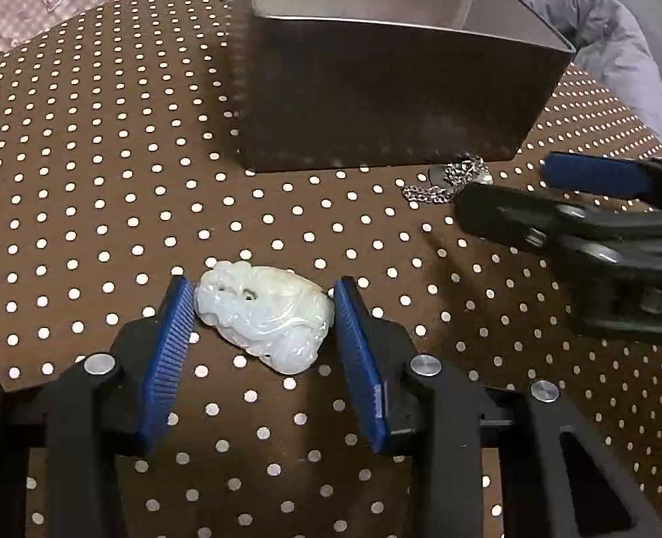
distance from camera to the brown polka-dot table seen at x=29, y=208?
0.124 m
distance from camera to pixel x=328, y=149?
0.154 m
distance from camera to the white carved jade pendant seen at x=262, y=318?
0.119 m
distance from camera to pixel x=573, y=17?
0.814 m
distance from camera to pixel x=465, y=277?
0.154 m
